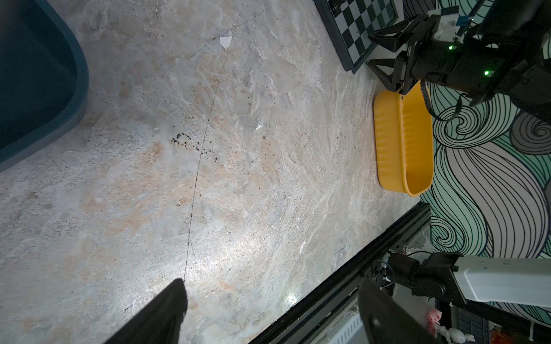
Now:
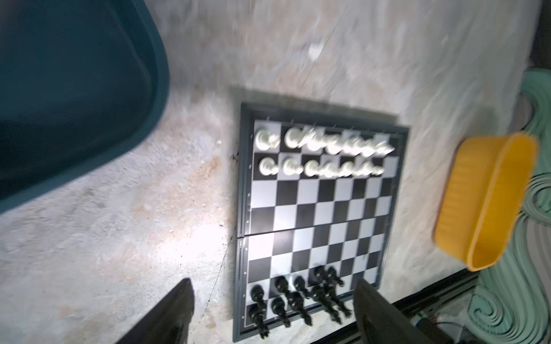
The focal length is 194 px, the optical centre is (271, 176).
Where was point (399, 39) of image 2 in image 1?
[295, 23]
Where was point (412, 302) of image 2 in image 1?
[380, 244]
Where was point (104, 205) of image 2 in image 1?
[52, 206]
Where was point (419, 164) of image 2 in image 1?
[346, 121]
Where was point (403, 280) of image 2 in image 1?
[366, 225]
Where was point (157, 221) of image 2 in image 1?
[112, 212]
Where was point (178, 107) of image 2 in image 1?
[109, 103]
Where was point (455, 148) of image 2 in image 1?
[372, 103]
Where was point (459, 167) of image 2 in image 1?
[379, 117]
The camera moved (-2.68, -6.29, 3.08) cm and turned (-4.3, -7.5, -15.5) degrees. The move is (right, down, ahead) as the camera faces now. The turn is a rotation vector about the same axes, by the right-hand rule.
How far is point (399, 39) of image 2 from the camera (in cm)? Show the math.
Same point in image 1: (295, 23)
Lens distortion: small, but non-square pixels can throw off triangulation
Estimated depth ≈ 26.3 cm
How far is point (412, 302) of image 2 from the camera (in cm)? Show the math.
Same point in image 1: (380, 244)
Lens distortion: small, but non-square pixels can throw off triangulation
Estimated depth ≈ 42.7 cm
